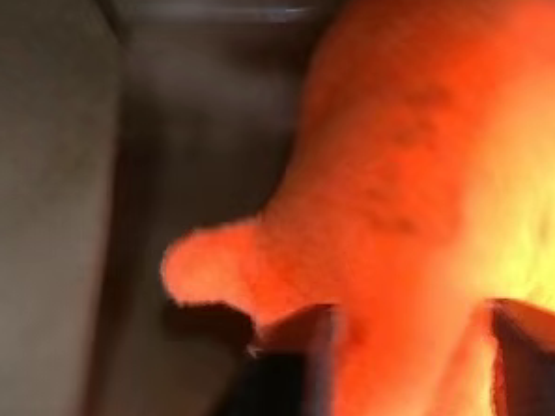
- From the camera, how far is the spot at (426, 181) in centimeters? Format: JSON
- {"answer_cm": 11.0}
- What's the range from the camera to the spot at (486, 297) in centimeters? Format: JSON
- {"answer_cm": 10.5}
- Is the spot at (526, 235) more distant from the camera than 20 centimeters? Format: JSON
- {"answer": false}
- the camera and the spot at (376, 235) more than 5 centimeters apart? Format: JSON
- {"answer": true}
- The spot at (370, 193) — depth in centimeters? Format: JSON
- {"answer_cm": 11.3}
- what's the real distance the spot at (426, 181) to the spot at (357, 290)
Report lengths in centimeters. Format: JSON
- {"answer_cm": 1.9}
